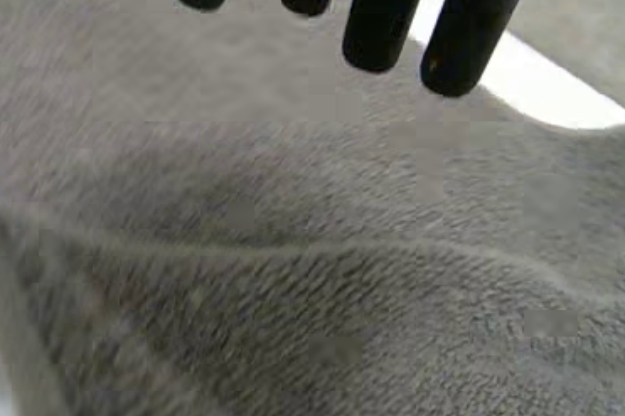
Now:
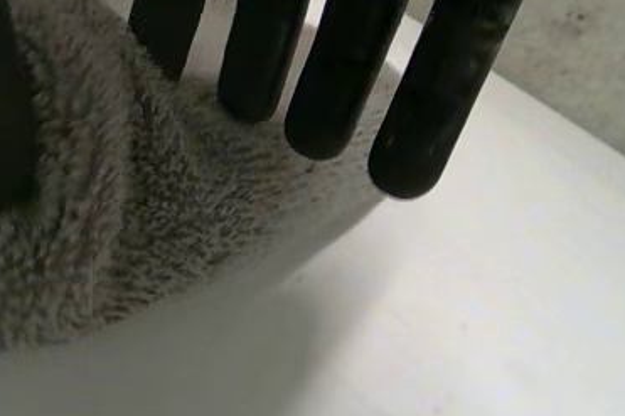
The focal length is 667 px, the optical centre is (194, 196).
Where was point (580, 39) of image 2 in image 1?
out of view
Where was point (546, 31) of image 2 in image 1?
out of view
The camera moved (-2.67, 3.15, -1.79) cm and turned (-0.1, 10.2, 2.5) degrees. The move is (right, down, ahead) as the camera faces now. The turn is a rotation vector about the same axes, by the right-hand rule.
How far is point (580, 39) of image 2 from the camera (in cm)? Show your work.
In image 1: out of view, so can't triangulate
Depth ~ 58.3 cm
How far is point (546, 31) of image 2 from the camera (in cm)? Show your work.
In image 1: out of view, so can't triangulate
Depth ~ 59.6 cm
